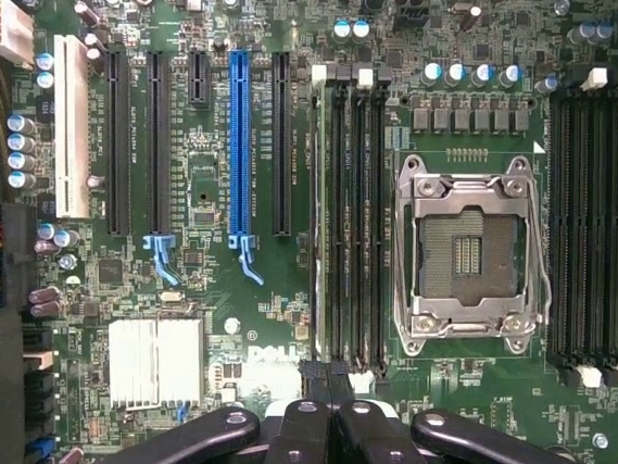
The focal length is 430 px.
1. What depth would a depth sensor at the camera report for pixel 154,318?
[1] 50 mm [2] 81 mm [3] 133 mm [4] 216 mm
4
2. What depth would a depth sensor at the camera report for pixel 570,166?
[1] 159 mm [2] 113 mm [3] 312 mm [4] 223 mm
4
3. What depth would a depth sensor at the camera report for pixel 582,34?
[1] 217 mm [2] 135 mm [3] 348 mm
1
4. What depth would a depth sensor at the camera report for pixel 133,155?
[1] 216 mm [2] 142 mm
1
